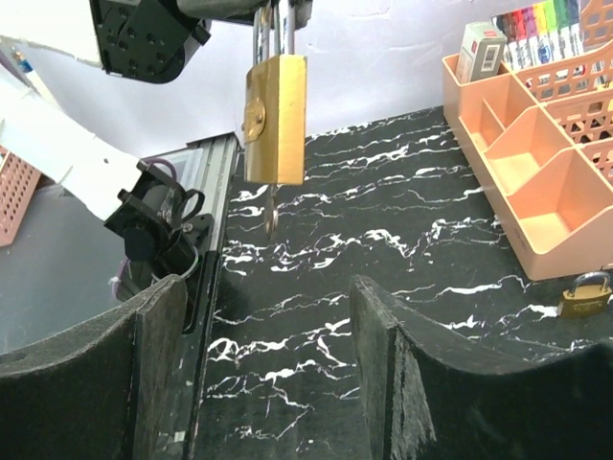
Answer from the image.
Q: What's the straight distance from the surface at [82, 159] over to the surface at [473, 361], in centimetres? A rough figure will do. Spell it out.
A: forty-three centimetres
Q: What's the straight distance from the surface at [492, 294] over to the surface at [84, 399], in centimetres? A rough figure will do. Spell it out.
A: forty-two centimetres
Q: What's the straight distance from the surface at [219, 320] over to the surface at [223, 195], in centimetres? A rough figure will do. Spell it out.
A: twenty-three centimetres
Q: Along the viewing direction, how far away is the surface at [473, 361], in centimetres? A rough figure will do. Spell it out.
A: seven centimetres
